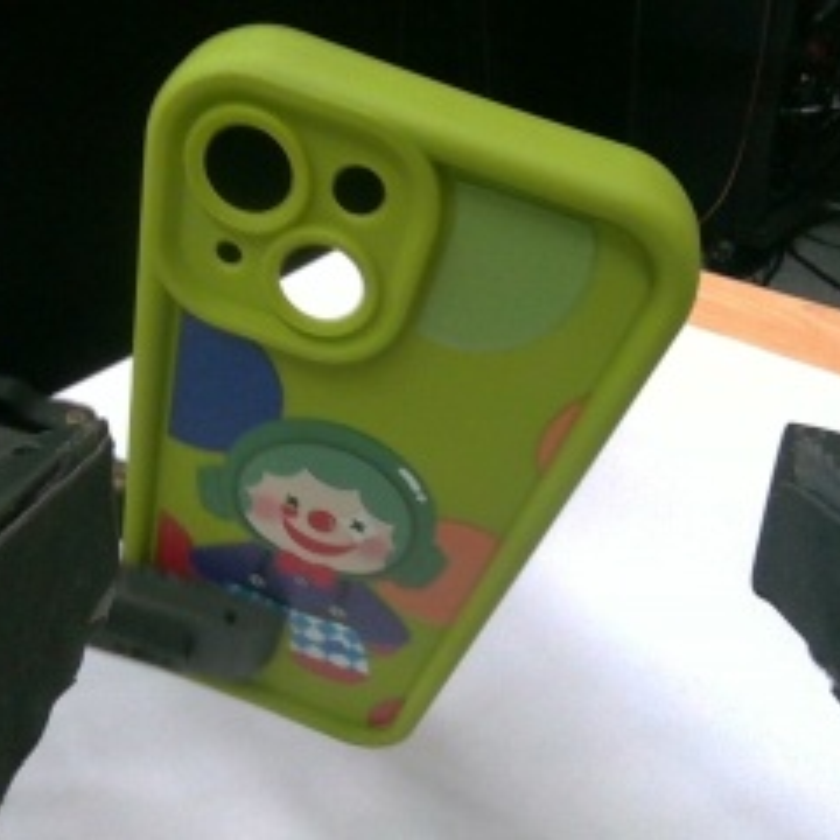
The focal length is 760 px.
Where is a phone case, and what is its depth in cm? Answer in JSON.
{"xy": [383, 400], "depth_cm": 11.8}
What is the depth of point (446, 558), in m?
0.136
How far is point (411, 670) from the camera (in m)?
0.162
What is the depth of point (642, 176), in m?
0.089
